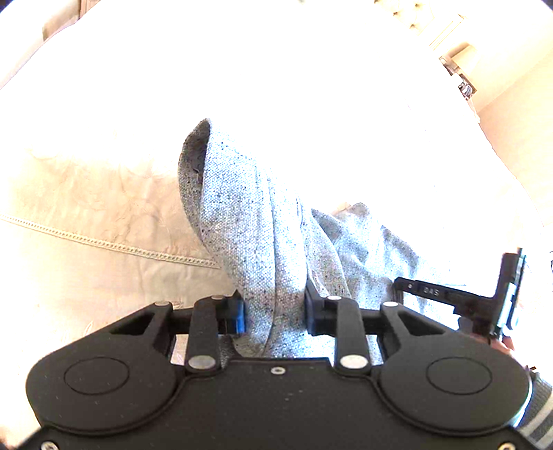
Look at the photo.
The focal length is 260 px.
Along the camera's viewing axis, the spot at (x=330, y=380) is 0.05 m out.
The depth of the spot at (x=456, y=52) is 1.33 m.
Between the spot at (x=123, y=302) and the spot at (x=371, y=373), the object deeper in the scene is the spot at (x=123, y=302).
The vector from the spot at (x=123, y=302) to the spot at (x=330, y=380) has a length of 0.22 m.
